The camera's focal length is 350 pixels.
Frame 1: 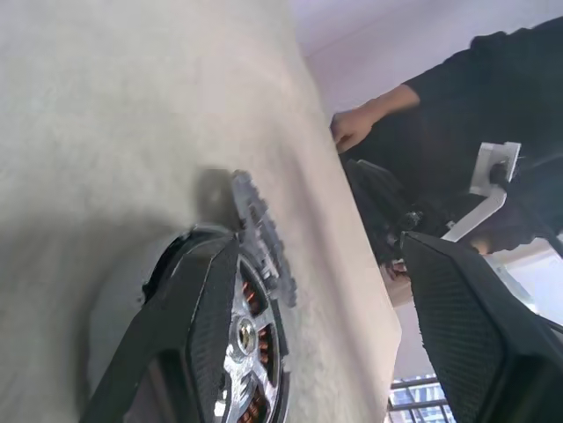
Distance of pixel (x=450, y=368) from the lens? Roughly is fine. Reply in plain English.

74 mm from the camera.

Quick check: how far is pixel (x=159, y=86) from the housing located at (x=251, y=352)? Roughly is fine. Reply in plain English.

About 140 mm apart.

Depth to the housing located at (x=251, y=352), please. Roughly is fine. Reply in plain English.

Around 136 mm.

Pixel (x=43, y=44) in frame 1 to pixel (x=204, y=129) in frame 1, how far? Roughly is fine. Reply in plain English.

Somewhere around 94 mm.

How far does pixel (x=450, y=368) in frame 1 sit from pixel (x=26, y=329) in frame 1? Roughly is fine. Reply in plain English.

The distance is about 102 mm.

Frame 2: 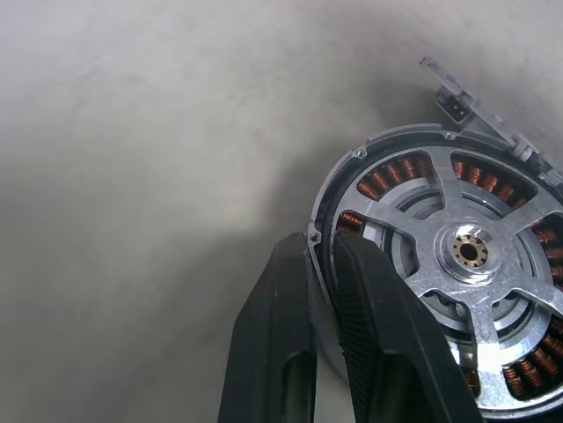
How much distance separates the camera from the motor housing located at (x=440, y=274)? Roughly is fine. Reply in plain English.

The depth is 97 mm.

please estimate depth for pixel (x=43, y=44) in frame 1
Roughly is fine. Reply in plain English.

That's 125 mm.

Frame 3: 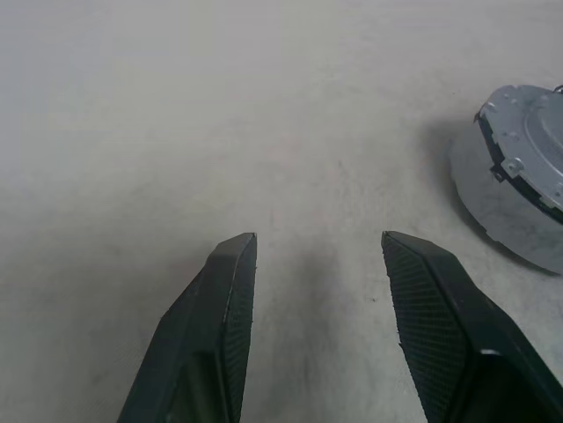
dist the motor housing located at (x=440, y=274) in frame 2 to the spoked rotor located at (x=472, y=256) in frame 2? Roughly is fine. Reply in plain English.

roughly 12 mm

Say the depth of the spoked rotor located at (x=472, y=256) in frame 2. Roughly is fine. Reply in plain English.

Maybe 101 mm.

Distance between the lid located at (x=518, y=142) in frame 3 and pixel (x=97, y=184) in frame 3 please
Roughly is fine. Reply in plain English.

About 173 mm.

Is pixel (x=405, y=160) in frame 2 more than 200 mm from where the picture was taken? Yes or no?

No

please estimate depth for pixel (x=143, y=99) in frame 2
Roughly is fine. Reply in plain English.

Depth: 130 mm.

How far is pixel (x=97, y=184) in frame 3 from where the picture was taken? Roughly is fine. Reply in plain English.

Roughly 139 mm from the viewpoint.

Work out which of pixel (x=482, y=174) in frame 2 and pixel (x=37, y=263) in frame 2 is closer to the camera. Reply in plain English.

Pixel (x=37, y=263) in frame 2 sits closer.

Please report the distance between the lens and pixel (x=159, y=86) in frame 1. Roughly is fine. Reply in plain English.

Looks like 182 mm.

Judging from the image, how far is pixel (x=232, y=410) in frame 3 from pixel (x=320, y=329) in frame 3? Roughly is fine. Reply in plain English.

Straight line: 58 mm.

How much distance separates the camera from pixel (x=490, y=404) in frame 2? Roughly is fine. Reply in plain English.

Looks like 84 mm.

